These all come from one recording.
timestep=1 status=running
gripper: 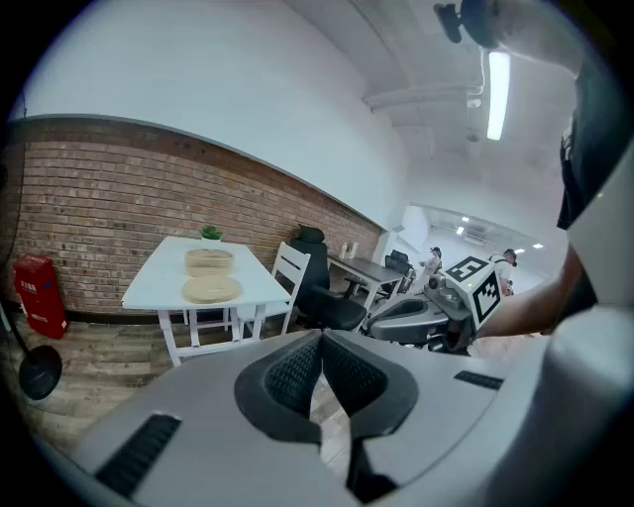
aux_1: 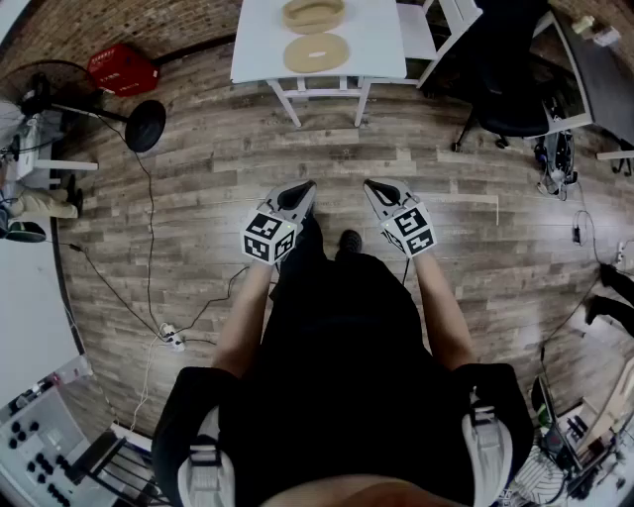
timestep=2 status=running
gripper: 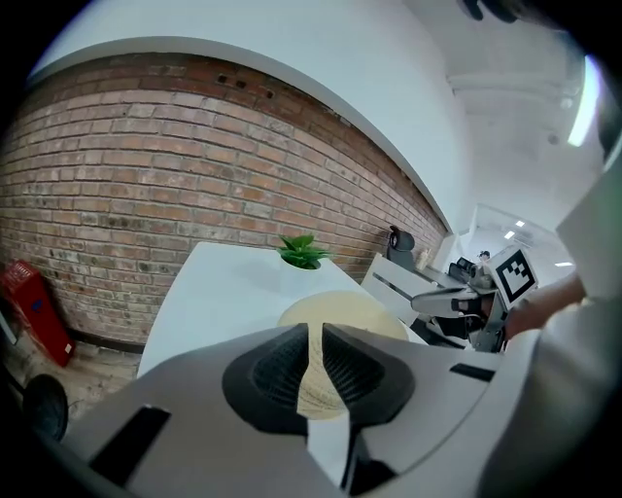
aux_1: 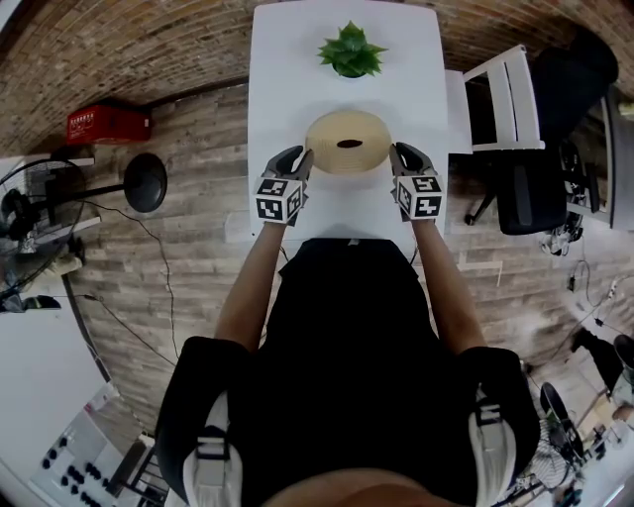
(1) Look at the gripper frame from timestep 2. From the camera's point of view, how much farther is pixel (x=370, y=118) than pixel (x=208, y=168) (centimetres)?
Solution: 7.9cm
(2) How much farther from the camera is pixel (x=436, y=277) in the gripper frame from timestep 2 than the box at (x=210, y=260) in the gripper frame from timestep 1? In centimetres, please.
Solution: 75.8cm
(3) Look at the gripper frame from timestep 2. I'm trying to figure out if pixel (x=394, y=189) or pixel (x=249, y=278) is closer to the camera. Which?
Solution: Pixel (x=249, y=278)
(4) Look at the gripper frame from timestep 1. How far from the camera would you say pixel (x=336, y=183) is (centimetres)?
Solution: 152.0cm
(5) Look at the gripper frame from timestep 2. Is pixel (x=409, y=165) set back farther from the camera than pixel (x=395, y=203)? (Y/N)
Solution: N
